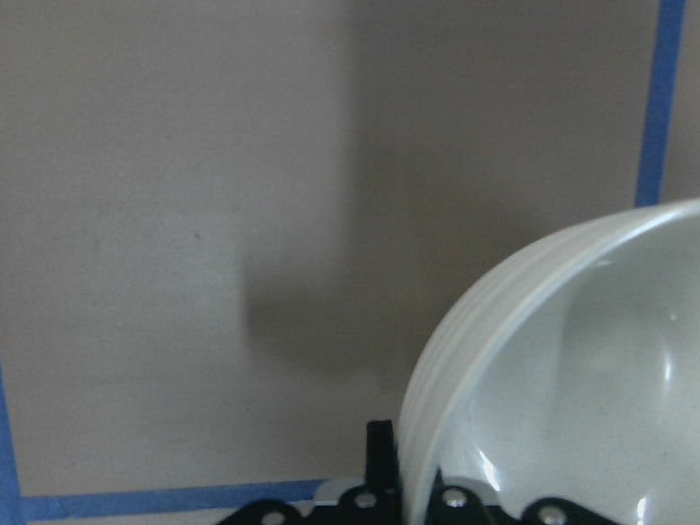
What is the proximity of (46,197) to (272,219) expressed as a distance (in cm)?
7.4

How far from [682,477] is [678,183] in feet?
0.350

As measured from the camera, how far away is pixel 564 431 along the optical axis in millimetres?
188

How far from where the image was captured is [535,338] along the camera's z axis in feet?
0.602

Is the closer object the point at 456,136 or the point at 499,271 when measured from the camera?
the point at 499,271

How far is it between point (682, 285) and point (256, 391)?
0.152 metres

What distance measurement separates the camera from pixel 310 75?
0.579 ft

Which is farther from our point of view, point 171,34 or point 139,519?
point 139,519

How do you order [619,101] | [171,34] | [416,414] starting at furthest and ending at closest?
[619,101]
[171,34]
[416,414]

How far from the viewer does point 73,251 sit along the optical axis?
7.05 inches

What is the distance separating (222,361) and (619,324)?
14.2 centimetres

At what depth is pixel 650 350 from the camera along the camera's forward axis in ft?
0.601

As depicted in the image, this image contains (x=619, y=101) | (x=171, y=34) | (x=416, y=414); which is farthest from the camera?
(x=619, y=101)

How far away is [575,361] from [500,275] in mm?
64

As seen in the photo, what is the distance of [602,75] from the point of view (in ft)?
0.614

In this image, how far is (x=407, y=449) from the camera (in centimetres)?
13.2

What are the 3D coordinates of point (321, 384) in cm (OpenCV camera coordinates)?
(-1.1, 4.6, 19.8)

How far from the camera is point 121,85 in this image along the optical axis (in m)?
0.171

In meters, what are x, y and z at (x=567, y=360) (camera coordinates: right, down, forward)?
(0.077, 0.035, 0.187)

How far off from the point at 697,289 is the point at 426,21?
0.412 ft

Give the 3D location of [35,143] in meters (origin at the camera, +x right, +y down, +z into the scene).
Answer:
(-0.102, -0.038, 0.171)

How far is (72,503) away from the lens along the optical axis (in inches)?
7.72

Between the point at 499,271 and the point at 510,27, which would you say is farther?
the point at 510,27
